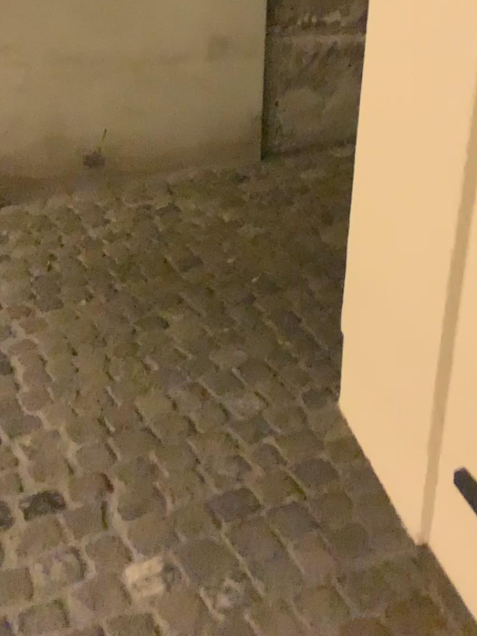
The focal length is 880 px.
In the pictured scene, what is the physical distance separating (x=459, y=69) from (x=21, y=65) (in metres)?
2.53

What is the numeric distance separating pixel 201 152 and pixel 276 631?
263 cm

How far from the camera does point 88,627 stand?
171cm

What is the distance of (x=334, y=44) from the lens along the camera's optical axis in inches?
155

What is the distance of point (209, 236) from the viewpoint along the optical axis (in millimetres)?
3347

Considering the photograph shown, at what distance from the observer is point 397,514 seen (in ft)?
6.44

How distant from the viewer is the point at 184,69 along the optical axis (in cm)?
375

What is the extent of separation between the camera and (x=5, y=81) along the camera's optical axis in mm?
3565

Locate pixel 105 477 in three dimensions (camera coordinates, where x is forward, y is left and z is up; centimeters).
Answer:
(210, 31, -37)

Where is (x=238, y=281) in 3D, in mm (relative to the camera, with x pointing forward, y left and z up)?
(2996, -1, 124)

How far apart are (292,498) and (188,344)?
75cm

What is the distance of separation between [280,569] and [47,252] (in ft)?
5.97

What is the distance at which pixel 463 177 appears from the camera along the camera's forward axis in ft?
4.93

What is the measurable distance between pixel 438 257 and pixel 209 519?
0.78 m

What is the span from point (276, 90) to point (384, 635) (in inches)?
111

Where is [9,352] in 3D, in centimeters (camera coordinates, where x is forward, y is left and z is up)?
(263, 68, -10)

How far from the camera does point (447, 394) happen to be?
1677mm

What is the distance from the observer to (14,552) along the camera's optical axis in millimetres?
1878
